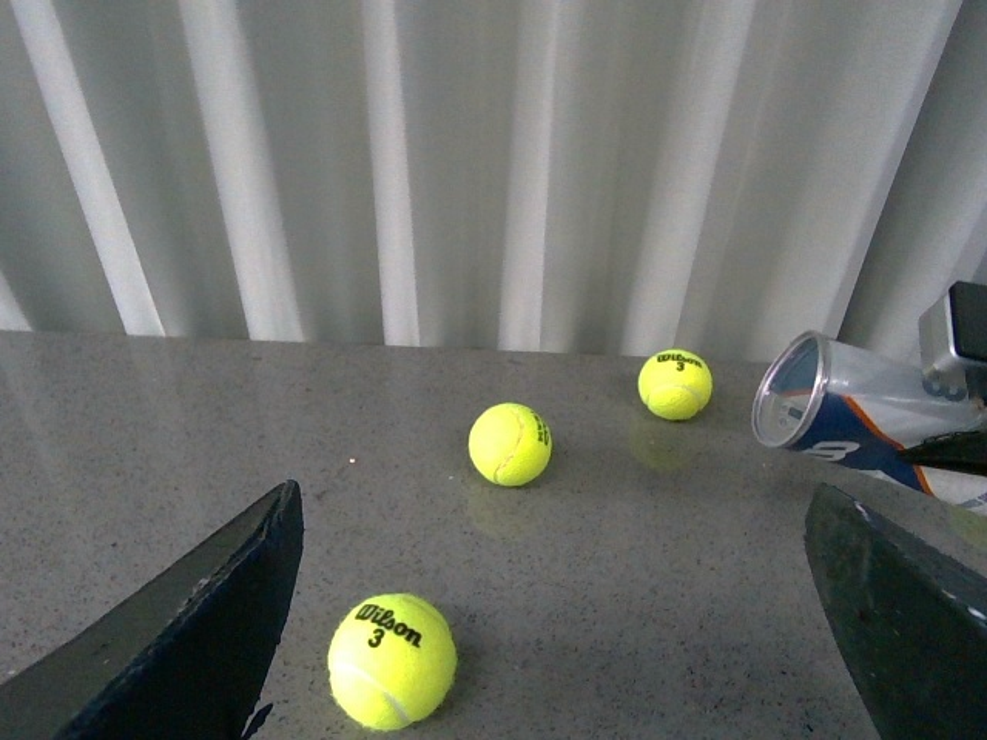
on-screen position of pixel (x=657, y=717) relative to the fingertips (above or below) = below
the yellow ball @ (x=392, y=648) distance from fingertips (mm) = 247
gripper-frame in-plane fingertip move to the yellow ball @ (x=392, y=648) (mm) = left: 60, down: 205
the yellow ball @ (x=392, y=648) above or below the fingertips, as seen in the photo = below
